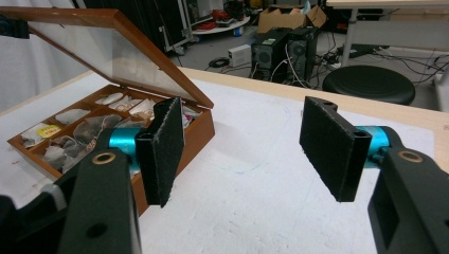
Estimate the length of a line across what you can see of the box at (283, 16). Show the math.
True span ≈ 68.0 cm
Opposite edges: (259, 19), (323, 13)
Span in the image = √((323 − 259)² + (19 − 13)²) = 64 px
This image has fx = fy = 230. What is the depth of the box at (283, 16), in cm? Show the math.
Depth = focal length × true span ÷ span in the image = 230 × 68.0 ÷ 64 = 244.4 cm
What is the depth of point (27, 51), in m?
1.45
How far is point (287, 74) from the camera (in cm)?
177.5
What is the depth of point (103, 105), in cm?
40.8
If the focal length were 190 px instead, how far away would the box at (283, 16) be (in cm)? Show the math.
Depth = focal length × true span ÷ span in the image = 190 × 68.0 ÷ 64 = 201.9 cm
